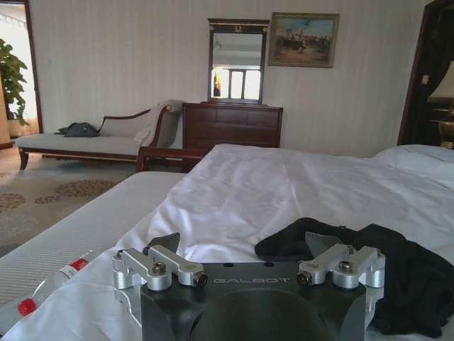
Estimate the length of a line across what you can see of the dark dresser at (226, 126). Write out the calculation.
True size ≈ 112.3 cm
Opposite edges: (183, 126), (280, 126)
Size in pixels = 280 − 183 = 97 px
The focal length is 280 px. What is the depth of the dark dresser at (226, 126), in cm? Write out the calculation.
Depth = focal length × true size ÷ size in pixels = 280 × 112.3 ÷ 97 = 324.2 cm
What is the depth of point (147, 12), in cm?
341.8
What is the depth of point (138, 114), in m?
3.645
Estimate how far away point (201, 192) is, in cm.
88.1
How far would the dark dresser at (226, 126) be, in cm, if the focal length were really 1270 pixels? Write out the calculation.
Depth = focal length × true size ÷ size in pixels = 1270 × 112.3 ÷ 97 = 1470.3 cm
